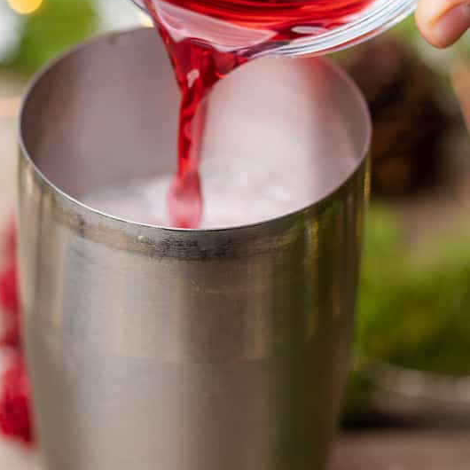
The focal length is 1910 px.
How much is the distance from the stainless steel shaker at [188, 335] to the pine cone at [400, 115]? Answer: Roughly 0.232 meters.
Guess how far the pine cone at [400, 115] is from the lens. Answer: Estimated at 0.678 meters.
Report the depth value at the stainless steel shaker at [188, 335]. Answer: 0.471 meters.
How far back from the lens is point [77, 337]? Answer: About 0.483 meters.
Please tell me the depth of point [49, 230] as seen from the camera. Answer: The camera is 0.476 meters from point [49, 230].
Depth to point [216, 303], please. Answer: Depth: 0.467 meters.
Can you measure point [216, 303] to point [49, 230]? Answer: Just about 0.046 meters.
